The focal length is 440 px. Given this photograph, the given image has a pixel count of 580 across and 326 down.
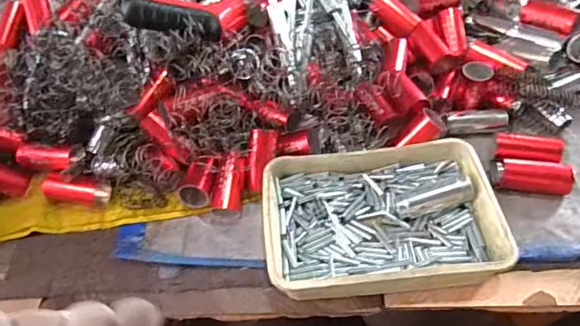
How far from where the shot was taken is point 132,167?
45.5 centimetres

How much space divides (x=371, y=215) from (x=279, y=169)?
10.0 cm

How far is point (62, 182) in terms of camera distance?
0.453 m

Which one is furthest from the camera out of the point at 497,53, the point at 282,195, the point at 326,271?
the point at 497,53

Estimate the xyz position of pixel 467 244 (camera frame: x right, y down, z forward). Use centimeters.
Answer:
(15.8, 7.2, 39.3)

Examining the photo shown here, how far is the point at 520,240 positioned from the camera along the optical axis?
0.405 meters

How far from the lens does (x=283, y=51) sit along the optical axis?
1.588 ft

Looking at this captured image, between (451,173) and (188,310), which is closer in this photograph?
(188,310)

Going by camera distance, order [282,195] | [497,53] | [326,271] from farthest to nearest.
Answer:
[497,53]
[282,195]
[326,271]

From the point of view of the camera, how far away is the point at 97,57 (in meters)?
0.502

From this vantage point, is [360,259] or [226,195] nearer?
[360,259]

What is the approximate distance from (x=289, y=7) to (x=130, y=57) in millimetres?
197

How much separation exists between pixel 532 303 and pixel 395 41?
1.035ft

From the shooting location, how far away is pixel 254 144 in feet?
1.444

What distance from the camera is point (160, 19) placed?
46.8 centimetres

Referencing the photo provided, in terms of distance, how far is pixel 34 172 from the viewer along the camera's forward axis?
487 millimetres

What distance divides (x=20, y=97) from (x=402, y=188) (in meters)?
0.402

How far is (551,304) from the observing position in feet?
1.216

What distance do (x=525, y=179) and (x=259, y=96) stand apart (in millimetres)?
279

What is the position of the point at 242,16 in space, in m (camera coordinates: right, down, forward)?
(-0.055, -0.170, 0.514)

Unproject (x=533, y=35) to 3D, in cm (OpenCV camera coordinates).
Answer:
(27.6, -14.4, 50.2)

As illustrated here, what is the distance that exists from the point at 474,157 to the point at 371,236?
0.123 metres

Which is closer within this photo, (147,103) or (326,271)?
(326,271)
